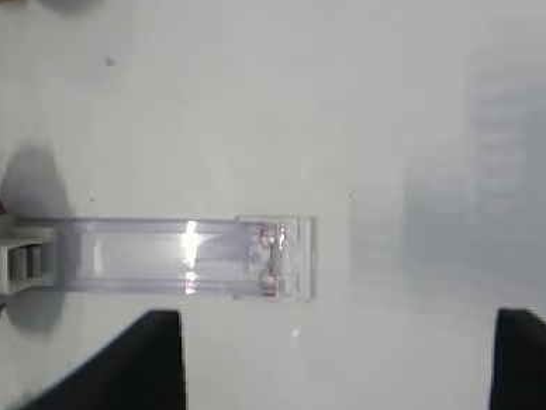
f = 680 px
**For this image, determine the depth of the surface at (505, 166). Answer in cm.**
~30.4cm

**How far from the camera would you say the surface at (411, 50) is? Answer in cm.**
~30.7cm

**Please tell me the depth of the surface at (124, 312) as seen from the camera. Answer in cm.**
~33.2cm

**So is the surface at (303, 152) further from the camera than 70cm, would you say?**
no

**Length of the straight line joining the surface at (303, 152) and the surface at (166, 386)? Answer in cm.**
~21.3cm

**what is the distance from camera to the surface at (100, 231) minus the distance to the surface at (166, 386)
Answer in cm.**
~21.9cm

**Give me the range from the camera to the surface at (363, 340). Answer in cm.**
~31.8cm

**What is the true 3D distance from the surface at (505, 166) to the surface at (100, 231)? Answer in cm.**
~19.0cm

